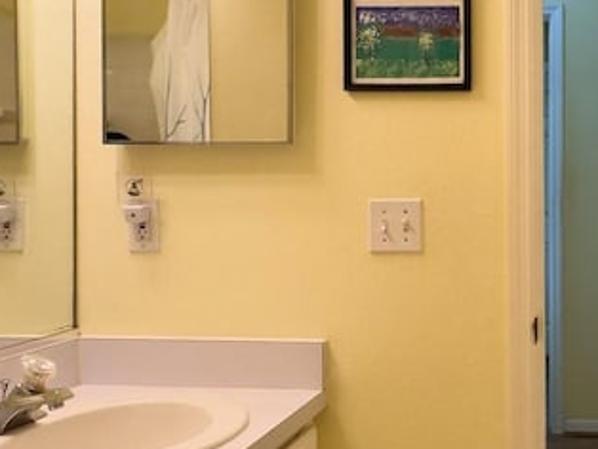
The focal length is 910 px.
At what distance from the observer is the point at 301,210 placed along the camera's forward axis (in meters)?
1.90

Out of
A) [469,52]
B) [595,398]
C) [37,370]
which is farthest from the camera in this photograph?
[595,398]

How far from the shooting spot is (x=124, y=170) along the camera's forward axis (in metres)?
1.93

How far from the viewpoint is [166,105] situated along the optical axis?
189 centimetres

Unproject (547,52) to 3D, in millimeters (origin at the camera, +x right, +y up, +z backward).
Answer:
(1223, 847, -4580)

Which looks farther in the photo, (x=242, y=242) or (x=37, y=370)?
(x=242, y=242)

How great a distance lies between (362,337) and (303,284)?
164 mm

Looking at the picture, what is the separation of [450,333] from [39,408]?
83 centimetres

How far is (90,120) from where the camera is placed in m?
1.95

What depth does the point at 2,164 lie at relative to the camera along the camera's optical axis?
178cm

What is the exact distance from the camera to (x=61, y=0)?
1.93 meters

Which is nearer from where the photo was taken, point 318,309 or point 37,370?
point 37,370

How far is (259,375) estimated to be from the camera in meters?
1.87

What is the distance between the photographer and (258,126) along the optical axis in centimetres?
188

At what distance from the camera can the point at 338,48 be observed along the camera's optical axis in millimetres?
1897

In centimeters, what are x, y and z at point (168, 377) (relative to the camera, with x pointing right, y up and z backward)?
(-27, -32, -190)

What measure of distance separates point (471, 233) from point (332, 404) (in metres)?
0.45

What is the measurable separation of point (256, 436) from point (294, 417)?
0.65 ft

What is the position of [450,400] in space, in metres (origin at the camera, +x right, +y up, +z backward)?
(0.31, -0.36, -1.87)

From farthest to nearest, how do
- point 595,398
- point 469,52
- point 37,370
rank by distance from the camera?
point 595,398, point 469,52, point 37,370

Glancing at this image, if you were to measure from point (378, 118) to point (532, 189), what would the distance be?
339mm

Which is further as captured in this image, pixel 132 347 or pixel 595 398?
pixel 595 398

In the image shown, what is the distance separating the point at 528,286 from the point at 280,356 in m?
0.52
